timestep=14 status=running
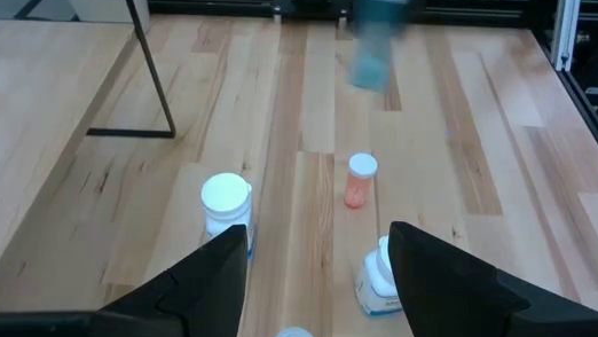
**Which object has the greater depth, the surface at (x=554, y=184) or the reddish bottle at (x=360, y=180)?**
The surface at (x=554, y=184), I'd say.

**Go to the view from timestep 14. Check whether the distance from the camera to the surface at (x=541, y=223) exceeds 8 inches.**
Yes.

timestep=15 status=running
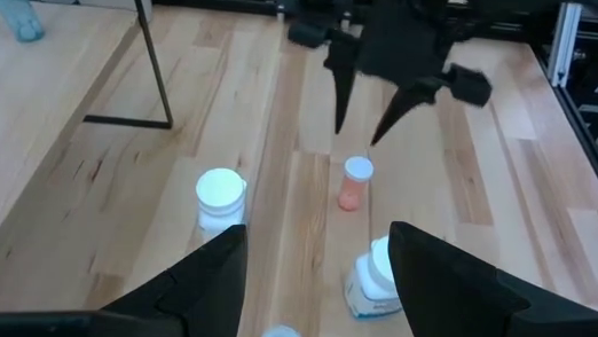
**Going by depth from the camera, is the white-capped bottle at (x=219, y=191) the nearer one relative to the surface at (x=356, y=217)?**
Yes.

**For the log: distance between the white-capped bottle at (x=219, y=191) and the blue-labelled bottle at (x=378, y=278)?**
My estimate is 5.4 inches.

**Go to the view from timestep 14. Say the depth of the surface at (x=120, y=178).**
Around 16.0 inches.

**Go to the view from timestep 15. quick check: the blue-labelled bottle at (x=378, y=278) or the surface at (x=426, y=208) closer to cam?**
That's the blue-labelled bottle at (x=378, y=278).

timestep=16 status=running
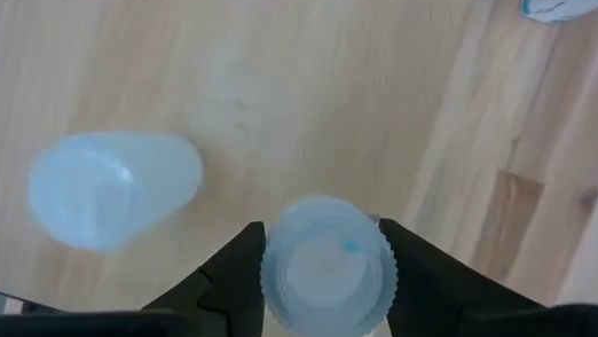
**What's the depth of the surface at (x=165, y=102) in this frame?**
5.9 inches from the camera.

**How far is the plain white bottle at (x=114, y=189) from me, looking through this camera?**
It's roughly 3.8 inches from the lens.

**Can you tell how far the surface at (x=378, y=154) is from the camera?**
The depth is 6.0 inches.

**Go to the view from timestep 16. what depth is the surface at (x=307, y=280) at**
Approximately 3.8 inches.

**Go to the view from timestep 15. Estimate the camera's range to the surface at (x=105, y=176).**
15.5 inches.

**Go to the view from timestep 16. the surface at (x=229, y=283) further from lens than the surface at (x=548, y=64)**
No.

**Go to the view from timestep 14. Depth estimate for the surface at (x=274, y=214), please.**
The camera is 15.1 inches from the surface at (x=274, y=214).

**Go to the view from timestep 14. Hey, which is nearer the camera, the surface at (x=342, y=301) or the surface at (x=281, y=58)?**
It looks like the surface at (x=342, y=301) is nearer.

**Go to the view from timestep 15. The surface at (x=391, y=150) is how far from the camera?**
17.8 inches, roughly.

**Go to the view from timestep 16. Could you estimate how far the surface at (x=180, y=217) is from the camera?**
Approximately 6.1 inches.

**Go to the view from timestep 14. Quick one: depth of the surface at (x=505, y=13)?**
Close to 24.6 inches.

